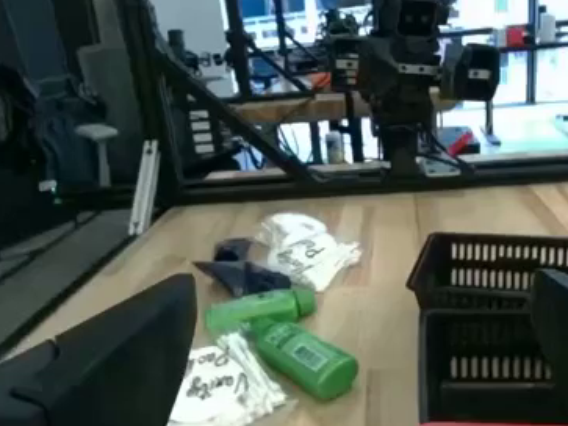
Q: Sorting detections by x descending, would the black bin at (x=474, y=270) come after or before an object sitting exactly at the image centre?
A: before
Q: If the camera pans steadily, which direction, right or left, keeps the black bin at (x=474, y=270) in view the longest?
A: right
